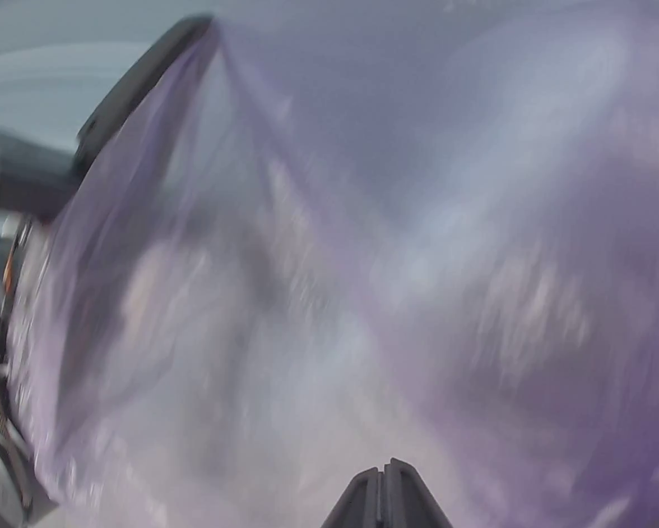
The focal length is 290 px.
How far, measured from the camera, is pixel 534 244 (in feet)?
0.411

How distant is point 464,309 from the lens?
5.12 inches

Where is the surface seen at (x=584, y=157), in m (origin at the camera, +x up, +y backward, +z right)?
(0.069, -0.126, 0.139)

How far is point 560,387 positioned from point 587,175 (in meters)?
0.119

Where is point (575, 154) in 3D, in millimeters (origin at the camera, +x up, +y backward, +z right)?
(70, -127, 133)

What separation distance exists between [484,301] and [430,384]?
4.9 cm

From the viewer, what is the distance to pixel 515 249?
0.420 ft

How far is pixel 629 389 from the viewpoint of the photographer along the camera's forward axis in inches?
3.59

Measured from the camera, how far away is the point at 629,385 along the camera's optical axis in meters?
0.091

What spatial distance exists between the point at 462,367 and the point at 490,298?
0.120 feet

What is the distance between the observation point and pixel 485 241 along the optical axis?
5.24 inches

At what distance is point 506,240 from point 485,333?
1.90 inches

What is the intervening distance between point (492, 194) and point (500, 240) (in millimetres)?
25

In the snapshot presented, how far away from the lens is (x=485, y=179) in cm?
13.9

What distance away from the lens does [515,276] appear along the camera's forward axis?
125 mm

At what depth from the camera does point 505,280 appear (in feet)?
0.415

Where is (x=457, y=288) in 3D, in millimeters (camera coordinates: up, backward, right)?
(-11, -133, 62)
